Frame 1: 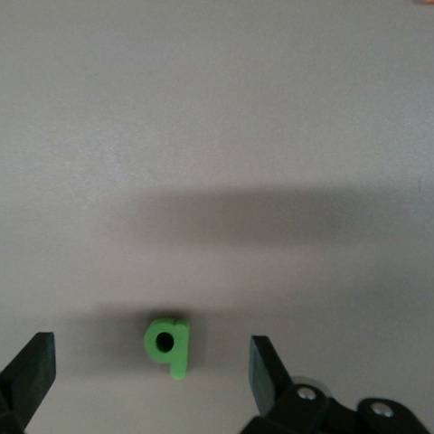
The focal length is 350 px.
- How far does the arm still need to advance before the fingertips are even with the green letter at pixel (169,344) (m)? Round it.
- 0.04 m.
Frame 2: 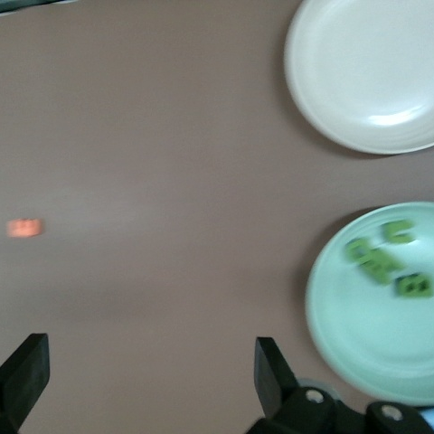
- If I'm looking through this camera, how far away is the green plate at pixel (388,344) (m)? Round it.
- 0.36 m.
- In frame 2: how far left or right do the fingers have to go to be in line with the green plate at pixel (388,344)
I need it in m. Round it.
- Right by 0.23 m.
